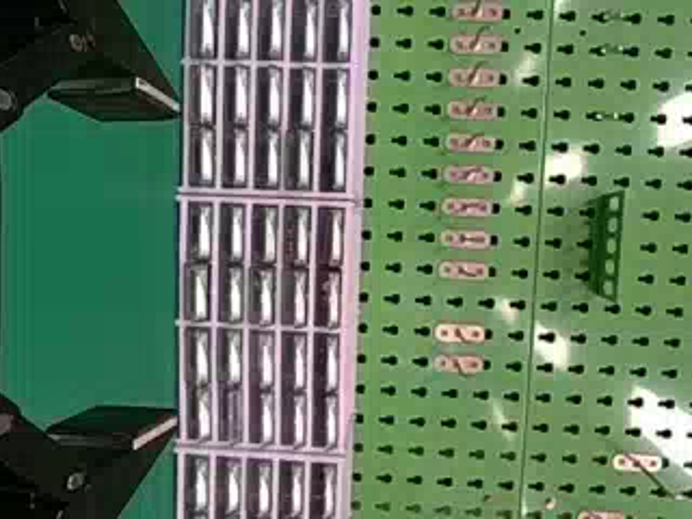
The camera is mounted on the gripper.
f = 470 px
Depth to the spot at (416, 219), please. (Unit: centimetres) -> 72.7 centimetres
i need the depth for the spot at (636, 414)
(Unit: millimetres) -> 696 millimetres
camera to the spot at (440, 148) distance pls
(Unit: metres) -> 0.718 metres
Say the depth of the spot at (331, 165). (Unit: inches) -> 23.3 inches
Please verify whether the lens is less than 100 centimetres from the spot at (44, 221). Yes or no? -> Yes
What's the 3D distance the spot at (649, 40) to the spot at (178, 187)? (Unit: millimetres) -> 719 millimetres
